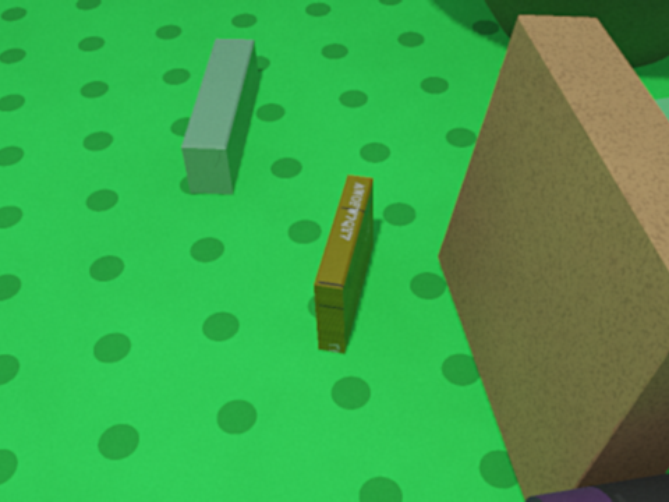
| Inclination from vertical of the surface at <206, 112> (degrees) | 90° |
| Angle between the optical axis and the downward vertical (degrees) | 43° |
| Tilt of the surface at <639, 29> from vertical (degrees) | 32° |
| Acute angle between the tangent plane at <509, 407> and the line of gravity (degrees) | 11° |
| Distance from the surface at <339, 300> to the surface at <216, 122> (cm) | 10.8 centimeters |
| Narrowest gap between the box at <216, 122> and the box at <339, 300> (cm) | 5.4 centimeters |
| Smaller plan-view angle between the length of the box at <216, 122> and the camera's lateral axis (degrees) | 85° |
